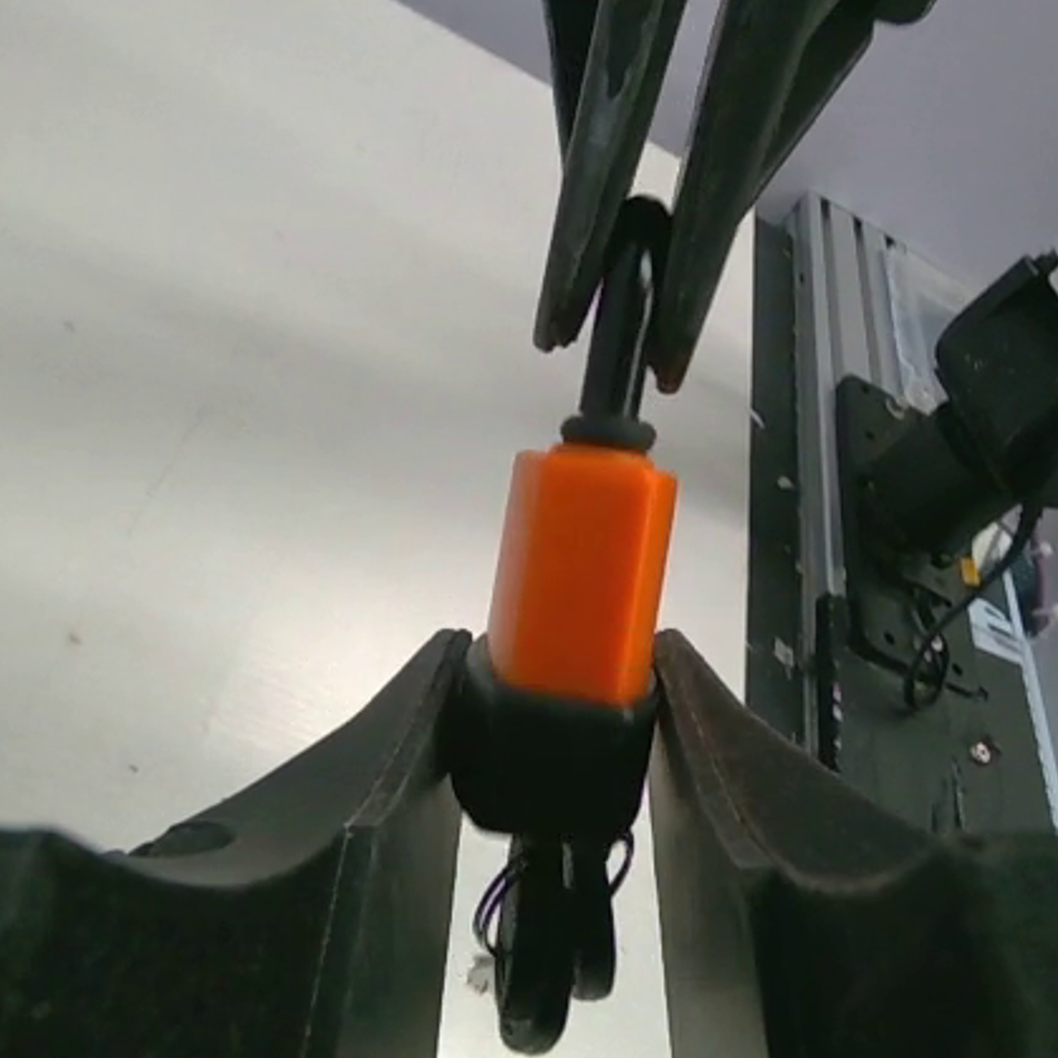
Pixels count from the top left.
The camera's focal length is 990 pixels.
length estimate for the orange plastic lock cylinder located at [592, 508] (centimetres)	2.7
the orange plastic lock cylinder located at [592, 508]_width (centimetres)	1.8
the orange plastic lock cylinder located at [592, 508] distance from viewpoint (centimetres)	10.5
